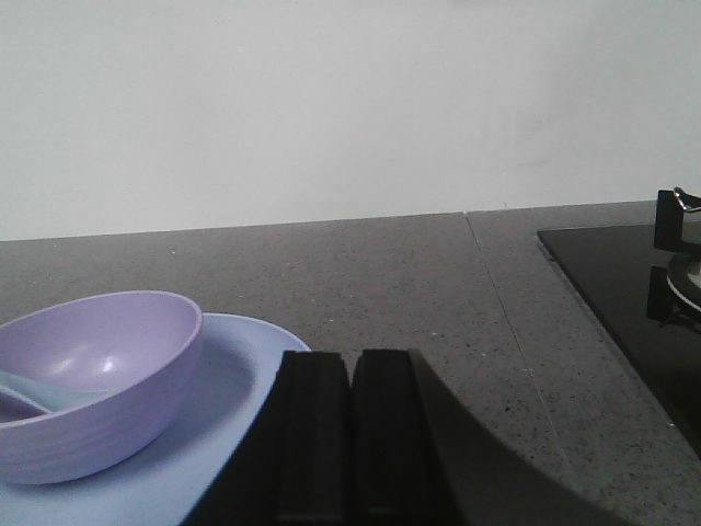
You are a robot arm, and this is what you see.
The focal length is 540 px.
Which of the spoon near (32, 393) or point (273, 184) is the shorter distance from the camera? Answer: The spoon near (32, 393)
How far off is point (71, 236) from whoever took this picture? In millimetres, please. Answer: 713 mm
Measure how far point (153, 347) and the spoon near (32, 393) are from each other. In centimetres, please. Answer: 6.9 cm
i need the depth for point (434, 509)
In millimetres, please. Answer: 72 mm
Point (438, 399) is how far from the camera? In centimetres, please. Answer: 9.3 cm
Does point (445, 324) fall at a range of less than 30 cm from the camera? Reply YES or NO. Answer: NO
